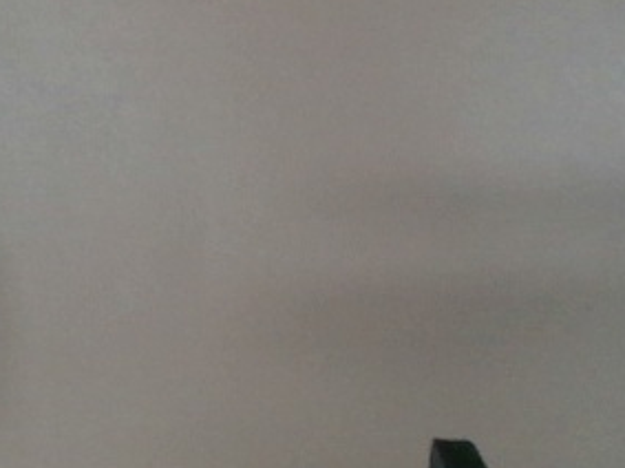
- At what distance from the camera does point 475,210 appear?
- 63.9 cm.
- From where this photo was taken, how far away is point 449,38?
- 62.3 cm.
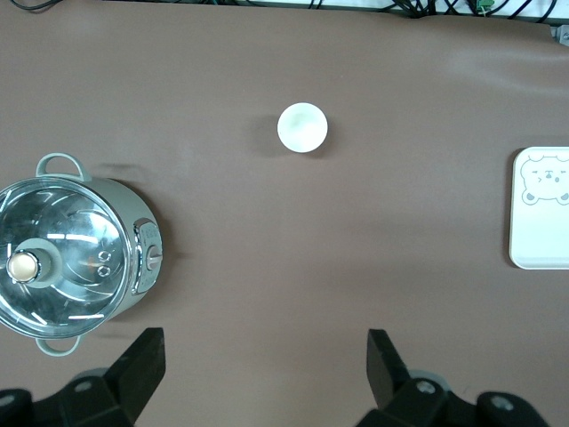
- At what distance from the camera does point 500,80 appear?
- 61.1 cm.
- From where this photo was taken, how far away is point 208,112?
- 62.0 cm.
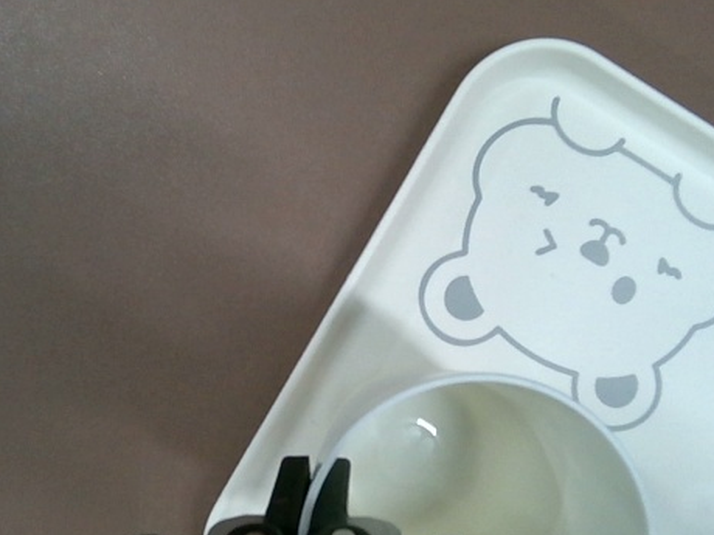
- At what distance from the camera does point 418,397 appear?
- 19.1 cm.
- From where this photo was taken, how far away is point 110,279?
- 20.1 cm.
